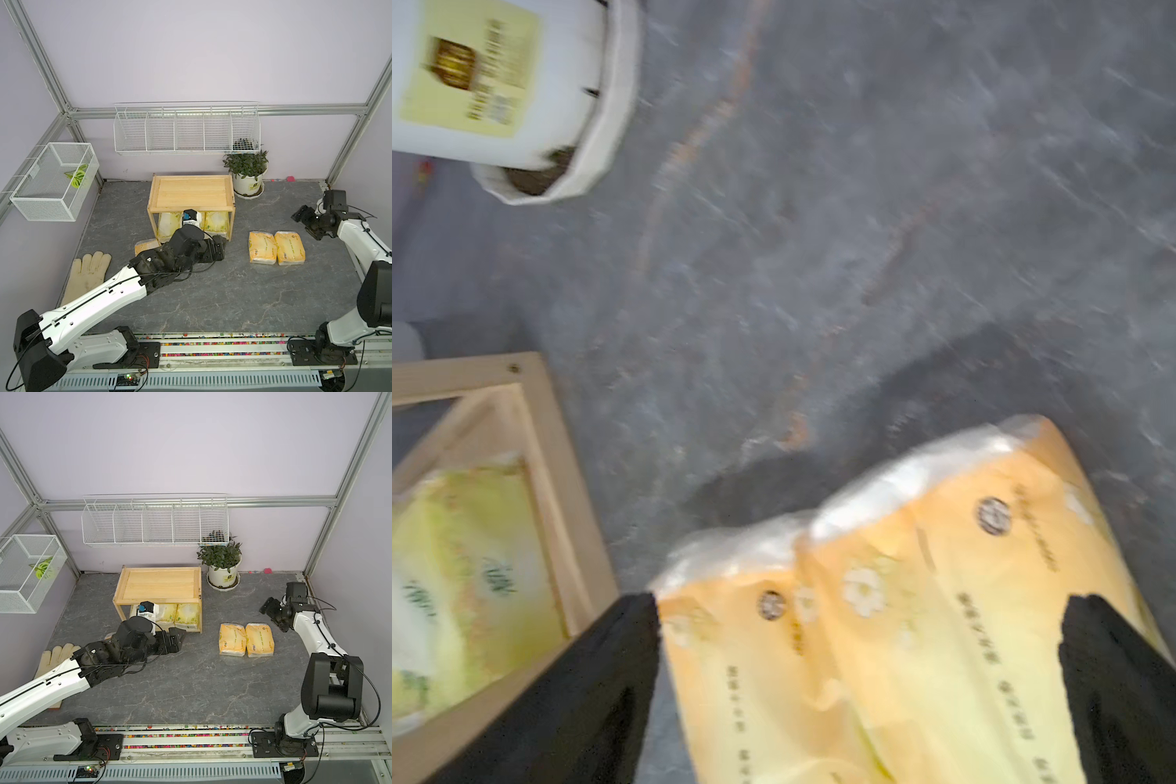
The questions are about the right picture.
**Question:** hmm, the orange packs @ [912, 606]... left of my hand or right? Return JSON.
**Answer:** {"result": "right"}

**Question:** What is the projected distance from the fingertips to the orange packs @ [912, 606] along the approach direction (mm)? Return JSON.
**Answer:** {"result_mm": 57}

